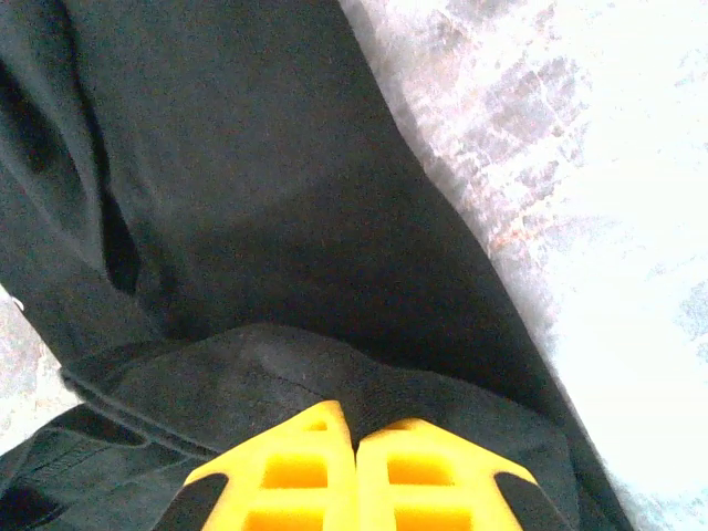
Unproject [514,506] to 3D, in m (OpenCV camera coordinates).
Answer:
(0.020, 0.032, 0.056)

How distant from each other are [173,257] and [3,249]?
11.7cm

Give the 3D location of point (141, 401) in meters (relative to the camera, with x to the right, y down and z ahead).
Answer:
(-0.063, 0.040, 0.124)

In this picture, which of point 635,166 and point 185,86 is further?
point 185,86

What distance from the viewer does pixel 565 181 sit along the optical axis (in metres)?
0.13

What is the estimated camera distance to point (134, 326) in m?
0.20

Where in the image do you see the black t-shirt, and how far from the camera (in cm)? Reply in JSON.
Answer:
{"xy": [254, 199], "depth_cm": 15.1}

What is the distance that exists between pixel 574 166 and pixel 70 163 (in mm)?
185

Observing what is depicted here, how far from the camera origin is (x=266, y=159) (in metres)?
0.14

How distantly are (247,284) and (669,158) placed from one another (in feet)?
0.47

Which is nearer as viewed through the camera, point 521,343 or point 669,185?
point 669,185

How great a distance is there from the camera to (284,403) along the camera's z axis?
0.363 ft

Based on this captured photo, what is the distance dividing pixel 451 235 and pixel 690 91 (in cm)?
7.3

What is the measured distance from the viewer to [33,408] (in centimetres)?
27.5

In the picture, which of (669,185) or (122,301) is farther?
(122,301)

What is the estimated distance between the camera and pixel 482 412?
116 millimetres

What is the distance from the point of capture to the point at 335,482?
62 mm

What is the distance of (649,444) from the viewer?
145 mm
